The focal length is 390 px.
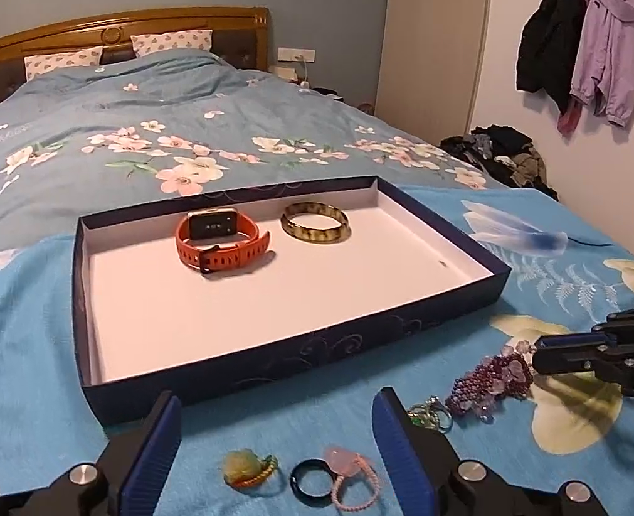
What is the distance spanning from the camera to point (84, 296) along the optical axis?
0.211m

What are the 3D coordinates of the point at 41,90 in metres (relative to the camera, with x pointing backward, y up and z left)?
(-1.343, 0.835, 1.244)

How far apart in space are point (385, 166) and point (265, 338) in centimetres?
66.1

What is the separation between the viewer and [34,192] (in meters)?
0.466

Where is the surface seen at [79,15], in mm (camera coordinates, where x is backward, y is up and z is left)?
(-1542, 1418, 1260)

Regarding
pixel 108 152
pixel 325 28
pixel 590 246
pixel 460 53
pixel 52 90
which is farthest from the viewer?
pixel 325 28

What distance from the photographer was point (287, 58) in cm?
225.0

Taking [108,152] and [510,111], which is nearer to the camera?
[108,152]

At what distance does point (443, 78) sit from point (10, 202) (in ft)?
7.314

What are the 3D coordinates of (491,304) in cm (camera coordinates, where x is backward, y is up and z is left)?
(-28.9, -3.4, -14.2)

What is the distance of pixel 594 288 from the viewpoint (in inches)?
13.22

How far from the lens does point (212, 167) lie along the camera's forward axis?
61.4 cm

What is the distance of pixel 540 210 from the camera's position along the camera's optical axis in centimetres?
50.5

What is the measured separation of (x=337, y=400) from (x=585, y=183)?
1738 mm

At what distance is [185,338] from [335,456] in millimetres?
116

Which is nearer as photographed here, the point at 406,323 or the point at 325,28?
the point at 406,323

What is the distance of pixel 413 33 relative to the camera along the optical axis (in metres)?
2.142

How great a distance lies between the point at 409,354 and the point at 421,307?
0.030 meters

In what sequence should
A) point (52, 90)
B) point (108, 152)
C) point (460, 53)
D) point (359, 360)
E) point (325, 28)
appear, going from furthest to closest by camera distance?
point (325, 28), point (460, 53), point (52, 90), point (108, 152), point (359, 360)

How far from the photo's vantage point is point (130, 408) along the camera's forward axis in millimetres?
160

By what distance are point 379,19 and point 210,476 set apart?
2857 mm

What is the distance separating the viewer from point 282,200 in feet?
1.190

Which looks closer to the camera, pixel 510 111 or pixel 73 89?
pixel 73 89
